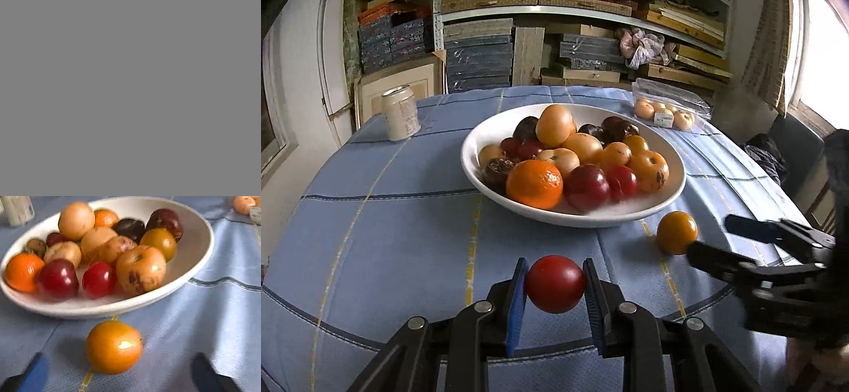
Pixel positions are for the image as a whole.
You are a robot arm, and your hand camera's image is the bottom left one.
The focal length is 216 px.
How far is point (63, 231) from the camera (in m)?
0.238
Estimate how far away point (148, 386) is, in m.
0.142
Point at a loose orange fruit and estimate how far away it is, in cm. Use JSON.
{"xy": [114, 348], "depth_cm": 13.4}
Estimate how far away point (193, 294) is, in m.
0.196
